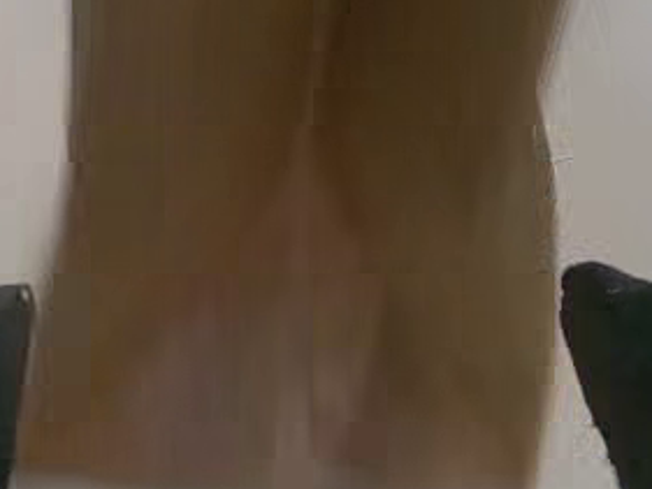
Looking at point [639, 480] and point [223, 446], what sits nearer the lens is point [639, 480].
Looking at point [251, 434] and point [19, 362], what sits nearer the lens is point [19, 362].
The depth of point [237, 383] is 18.6 centimeters.
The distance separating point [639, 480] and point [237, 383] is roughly 10.7 centimeters.
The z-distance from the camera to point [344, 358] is 19.3 centimeters.
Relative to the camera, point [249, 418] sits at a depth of 18.3 centimeters.
